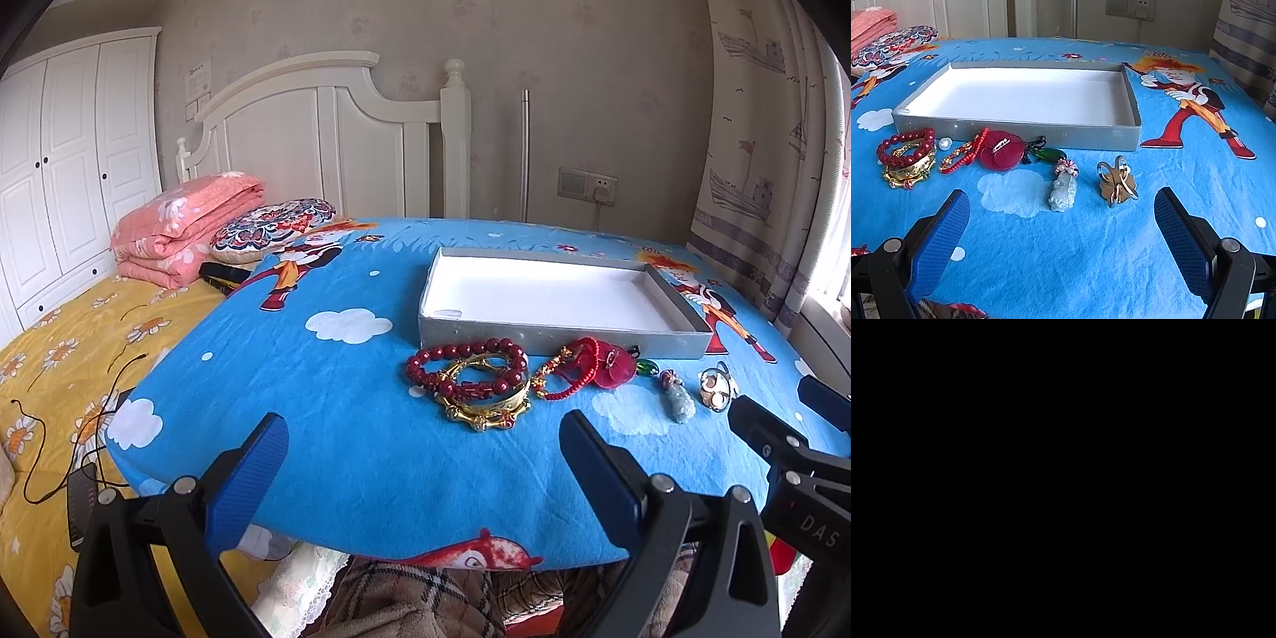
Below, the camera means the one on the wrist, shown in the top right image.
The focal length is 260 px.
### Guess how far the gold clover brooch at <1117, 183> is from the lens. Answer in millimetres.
208 millimetres

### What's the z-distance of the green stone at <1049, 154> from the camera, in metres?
0.254 metres

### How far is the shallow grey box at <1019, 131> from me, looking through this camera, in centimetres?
25.7 centimetres

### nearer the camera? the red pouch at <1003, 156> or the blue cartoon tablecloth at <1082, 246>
The blue cartoon tablecloth

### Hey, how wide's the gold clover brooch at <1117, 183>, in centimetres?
3.0 centimetres

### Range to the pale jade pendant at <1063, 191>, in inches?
8.1 inches

